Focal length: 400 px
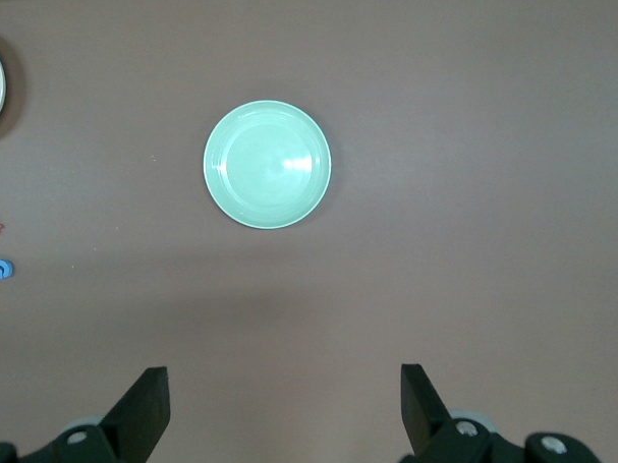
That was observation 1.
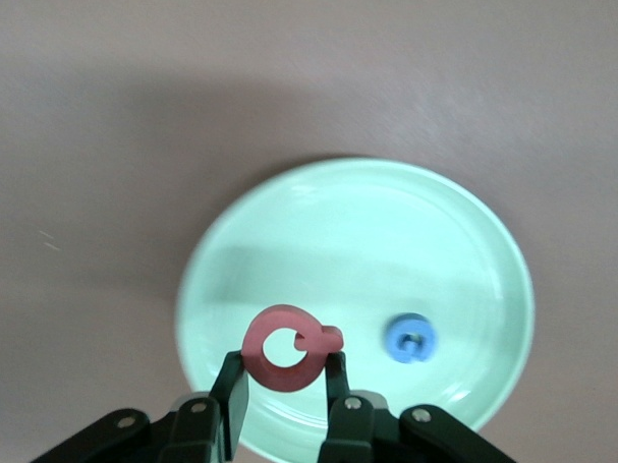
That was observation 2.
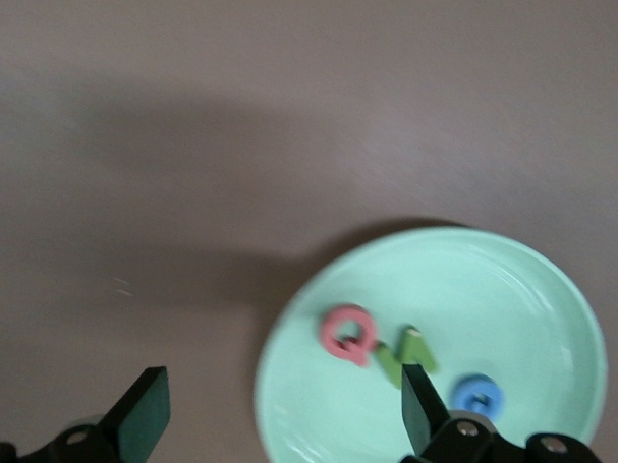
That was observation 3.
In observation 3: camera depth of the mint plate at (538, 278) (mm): 222
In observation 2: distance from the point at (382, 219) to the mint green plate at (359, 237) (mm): 16
